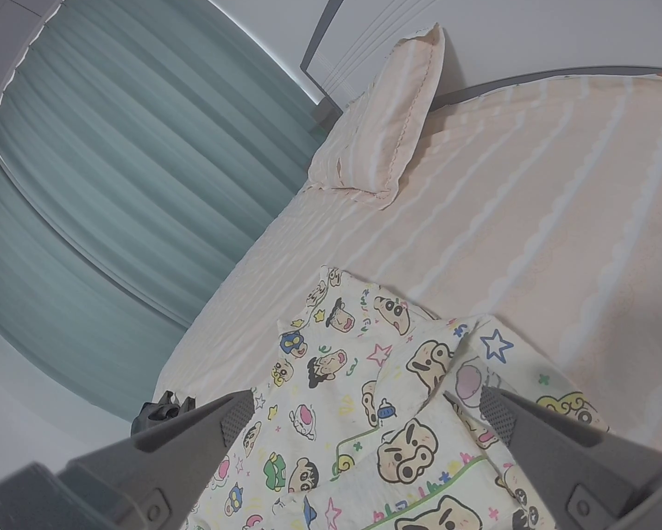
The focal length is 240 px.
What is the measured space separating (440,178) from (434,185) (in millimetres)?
19

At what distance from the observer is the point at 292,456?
22.6 centimetres

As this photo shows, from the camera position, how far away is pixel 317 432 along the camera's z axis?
225 mm

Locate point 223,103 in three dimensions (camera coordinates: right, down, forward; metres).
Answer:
(-0.667, -0.968, 1.245)

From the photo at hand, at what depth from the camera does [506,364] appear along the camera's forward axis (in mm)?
134

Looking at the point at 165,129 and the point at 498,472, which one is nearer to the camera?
the point at 498,472

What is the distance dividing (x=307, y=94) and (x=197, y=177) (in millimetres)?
864

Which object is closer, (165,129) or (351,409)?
(351,409)

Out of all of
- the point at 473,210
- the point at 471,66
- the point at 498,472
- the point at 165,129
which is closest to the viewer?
the point at 498,472

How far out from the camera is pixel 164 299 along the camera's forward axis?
153.2 centimetres

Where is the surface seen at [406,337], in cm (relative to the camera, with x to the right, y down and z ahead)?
(7.1, 6.9, 21.5)

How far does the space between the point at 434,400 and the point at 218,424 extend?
0.153 meters

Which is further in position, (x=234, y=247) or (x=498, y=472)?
(x=234, y=247)

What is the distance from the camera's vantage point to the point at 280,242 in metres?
0.834

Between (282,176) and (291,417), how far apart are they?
4.840ft

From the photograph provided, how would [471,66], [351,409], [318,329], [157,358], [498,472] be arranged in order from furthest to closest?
1. [157,358]
2. [471,66]
3. [318,329]
4. [351,409]
5. [498,472]

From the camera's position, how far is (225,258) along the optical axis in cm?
157.0

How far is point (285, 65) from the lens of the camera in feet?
3.955

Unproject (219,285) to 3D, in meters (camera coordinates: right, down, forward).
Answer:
(-0.785, 0.135, 1.615)

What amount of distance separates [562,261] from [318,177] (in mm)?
780

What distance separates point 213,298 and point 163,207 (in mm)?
678

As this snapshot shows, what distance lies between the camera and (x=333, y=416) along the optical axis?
224 mm

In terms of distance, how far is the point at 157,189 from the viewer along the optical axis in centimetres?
130.3
